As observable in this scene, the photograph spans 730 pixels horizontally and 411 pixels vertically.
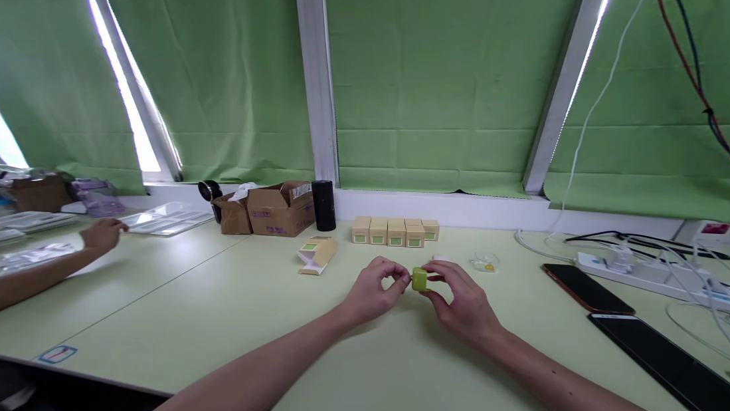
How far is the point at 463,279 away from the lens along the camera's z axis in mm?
313

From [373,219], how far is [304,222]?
24.3cm

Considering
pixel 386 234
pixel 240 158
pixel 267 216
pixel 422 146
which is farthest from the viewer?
pixel 240 158

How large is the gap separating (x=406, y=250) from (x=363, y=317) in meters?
0.30

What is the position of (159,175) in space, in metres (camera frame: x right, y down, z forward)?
(-1.002, -0.202, 1.087)

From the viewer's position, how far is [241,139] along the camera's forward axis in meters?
0.87

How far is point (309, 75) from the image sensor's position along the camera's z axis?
0.67m

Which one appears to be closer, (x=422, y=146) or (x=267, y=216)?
(x=267, y=216)

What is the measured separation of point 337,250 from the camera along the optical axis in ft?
2.01

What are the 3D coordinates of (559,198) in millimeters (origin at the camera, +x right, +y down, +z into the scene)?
(631, -32, 656)

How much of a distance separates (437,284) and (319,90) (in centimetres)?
80.9

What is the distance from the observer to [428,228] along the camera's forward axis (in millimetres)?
633

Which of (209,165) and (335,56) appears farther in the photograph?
(209,165)

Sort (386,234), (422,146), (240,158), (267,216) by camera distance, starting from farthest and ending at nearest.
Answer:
(240,158)
(422,146)
(267,216)
(386,234)

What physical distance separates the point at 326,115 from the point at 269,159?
35.1 centimetres

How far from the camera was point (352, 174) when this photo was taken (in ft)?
2.76

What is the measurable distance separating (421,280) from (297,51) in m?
0.91

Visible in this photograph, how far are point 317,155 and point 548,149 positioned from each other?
791mm

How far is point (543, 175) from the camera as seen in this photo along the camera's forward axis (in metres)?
0.69

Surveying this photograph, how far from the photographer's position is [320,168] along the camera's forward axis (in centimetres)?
81.4

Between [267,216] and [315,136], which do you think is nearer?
[267,216]

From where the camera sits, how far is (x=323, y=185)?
0.68 meters

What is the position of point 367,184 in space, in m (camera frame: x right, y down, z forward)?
(0.012, -0.112, 0.835)
